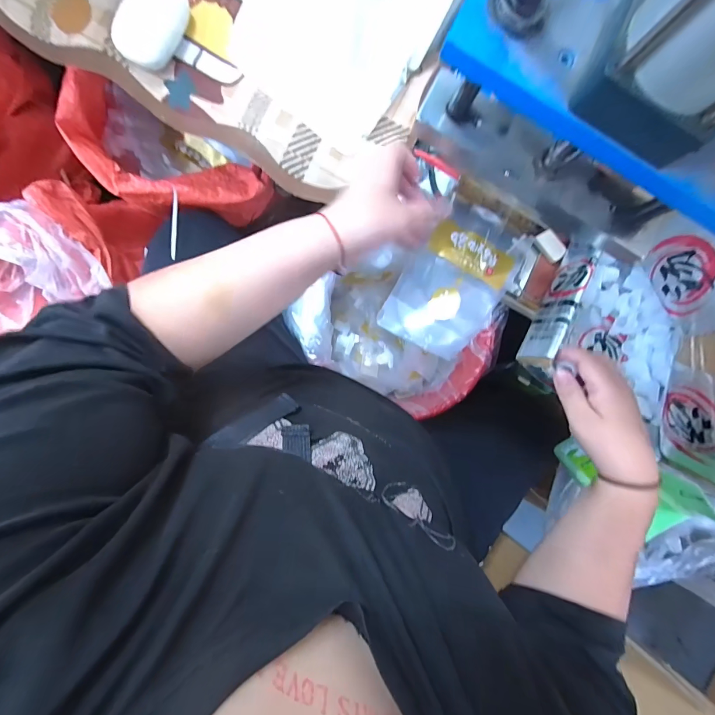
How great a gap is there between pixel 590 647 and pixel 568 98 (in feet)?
1.505

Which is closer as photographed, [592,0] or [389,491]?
[592,0]

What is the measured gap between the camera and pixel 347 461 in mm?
334

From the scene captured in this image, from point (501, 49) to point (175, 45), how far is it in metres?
0.377

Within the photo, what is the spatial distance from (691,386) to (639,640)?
4.525 feet

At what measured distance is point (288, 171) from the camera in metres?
0.427

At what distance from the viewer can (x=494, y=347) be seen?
0.662 meters

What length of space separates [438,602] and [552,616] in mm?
205

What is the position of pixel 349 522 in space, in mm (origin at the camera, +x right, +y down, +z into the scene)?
(-5, 114, 249)

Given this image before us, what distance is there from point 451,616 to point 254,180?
22.19 inches

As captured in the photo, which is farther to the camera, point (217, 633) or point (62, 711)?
point (217, 633)

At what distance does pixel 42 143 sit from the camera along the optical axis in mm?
610

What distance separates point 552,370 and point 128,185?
58.5cm

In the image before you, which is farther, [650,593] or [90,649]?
[650,593]

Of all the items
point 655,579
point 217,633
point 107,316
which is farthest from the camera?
point 655,579

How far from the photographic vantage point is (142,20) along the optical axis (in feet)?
1.255

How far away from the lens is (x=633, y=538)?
35.1cm

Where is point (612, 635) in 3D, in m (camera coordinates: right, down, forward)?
(0.253, 0.276, 0.358)

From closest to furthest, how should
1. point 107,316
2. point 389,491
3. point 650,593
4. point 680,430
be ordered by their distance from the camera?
1. point 107,316
2. point 389,491
3. point 680,430
4. point 650,593

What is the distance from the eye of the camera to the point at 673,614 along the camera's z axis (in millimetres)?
1277

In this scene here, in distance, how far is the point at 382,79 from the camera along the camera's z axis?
1.392ft

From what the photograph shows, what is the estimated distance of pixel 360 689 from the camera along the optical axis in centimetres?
18.0

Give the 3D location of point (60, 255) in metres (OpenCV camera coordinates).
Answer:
(-0.403, -0.139, 0.490)
